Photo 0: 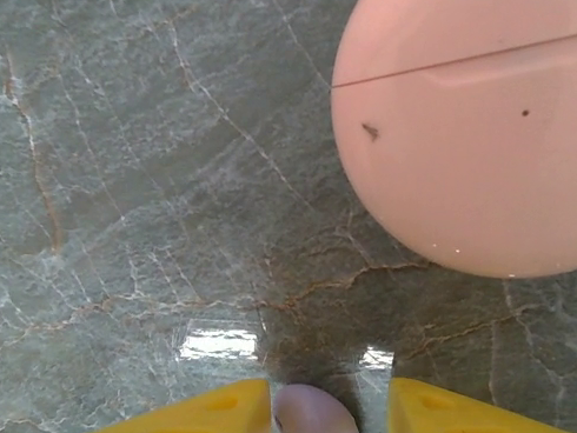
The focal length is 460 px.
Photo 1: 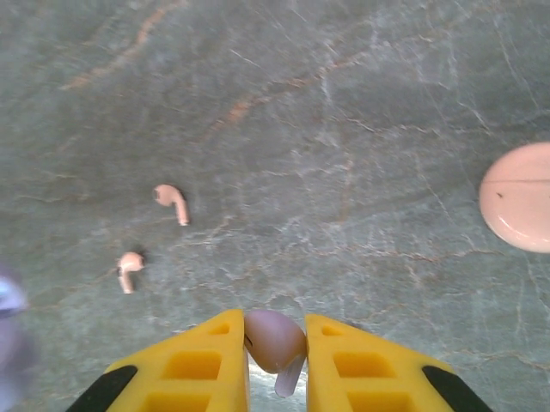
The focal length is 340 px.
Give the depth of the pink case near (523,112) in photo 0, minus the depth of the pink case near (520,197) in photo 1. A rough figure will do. -9 centimetres
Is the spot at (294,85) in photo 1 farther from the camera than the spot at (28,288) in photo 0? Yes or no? Yes
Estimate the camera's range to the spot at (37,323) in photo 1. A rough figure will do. 30 centimetres
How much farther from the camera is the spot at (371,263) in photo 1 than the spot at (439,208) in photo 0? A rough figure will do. 13 centimetres
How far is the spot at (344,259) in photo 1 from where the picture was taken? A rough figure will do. 20 centimetres
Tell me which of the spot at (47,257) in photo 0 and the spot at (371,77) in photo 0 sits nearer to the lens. The spot at (371,77) in photo 0
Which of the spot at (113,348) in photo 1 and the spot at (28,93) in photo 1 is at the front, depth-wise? The spot at (113,348) in photo 1
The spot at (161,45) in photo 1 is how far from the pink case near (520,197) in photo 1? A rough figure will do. 25 centimetres
